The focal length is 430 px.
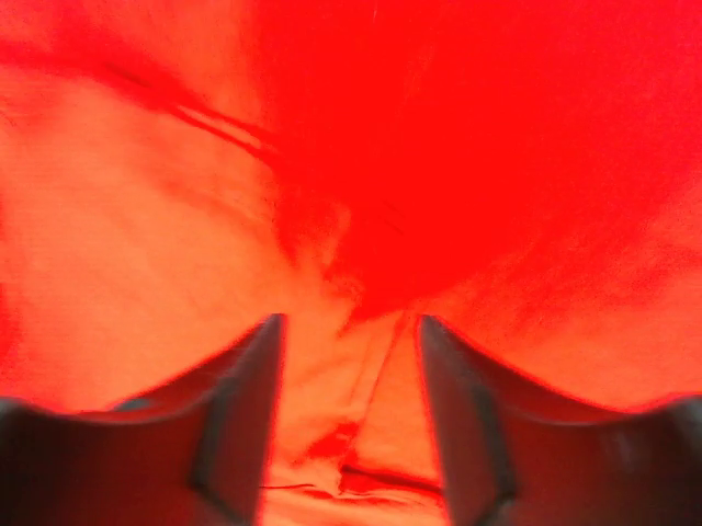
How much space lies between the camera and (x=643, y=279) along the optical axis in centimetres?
16.5

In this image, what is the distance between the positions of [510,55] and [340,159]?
0.066 metres

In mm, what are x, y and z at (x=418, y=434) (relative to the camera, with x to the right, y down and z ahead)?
(31, 81, 209)

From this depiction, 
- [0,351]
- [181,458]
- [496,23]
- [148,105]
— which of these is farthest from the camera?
[0,351]

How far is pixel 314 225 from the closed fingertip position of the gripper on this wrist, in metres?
0.045

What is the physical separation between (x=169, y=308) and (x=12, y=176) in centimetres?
8.4

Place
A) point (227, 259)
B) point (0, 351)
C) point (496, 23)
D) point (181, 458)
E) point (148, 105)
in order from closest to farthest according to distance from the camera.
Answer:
point (181, 458), point (496, 23), point (148, 105), point (227, 259), point (0, 351)

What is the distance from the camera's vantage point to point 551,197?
0.156 metres

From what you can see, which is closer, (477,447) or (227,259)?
(477,447)

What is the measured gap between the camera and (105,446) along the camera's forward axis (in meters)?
0.047

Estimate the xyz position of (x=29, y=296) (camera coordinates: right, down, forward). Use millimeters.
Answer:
(-159, 14, 207)

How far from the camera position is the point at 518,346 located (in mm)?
184

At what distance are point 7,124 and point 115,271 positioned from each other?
0.232 ft

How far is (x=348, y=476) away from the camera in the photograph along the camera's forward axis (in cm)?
22.5

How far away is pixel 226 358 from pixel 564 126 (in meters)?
0.131

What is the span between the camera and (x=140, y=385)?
0.735 ft

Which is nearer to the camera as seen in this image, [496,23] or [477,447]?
[477,447]

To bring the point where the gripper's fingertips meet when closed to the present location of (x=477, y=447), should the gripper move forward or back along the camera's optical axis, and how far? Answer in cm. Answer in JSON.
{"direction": "back", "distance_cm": 6.2}

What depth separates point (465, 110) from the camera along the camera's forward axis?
0.146 metres

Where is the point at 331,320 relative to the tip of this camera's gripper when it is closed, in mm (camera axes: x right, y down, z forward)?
(-9, 4, 39)

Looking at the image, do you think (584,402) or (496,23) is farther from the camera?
(496,23)

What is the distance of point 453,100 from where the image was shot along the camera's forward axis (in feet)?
0.478

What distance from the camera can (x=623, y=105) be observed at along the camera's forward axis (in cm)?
14.1

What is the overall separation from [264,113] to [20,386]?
207mm

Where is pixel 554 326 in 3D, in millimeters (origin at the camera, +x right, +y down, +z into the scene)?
(83, 24, 178)

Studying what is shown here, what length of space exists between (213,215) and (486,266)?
112mm

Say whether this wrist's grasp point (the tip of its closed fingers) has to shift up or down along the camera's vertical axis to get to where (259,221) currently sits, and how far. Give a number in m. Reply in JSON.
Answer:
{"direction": "up", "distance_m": 0.038}
